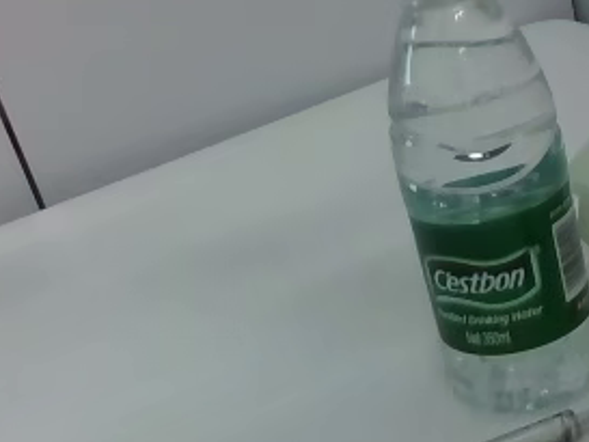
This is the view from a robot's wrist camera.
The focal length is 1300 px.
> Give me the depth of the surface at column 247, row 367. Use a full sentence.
The z-distance from the camera to the surface at column 247, row 367 is 58.3 centimeters.
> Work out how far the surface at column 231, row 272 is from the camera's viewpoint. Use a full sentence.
The estimated depth of the surface at column 231, row 272 from the camera is 68.7 centimeters.
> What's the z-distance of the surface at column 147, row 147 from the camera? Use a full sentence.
By my estimate, the surface at column 147, row 147 is 89.8 centimeters from the camera.
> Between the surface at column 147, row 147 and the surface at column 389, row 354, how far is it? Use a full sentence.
A string stretched from the surface at column 389, row 354 to the surface at column 147, row 147 would measure 38.4 centimeters.
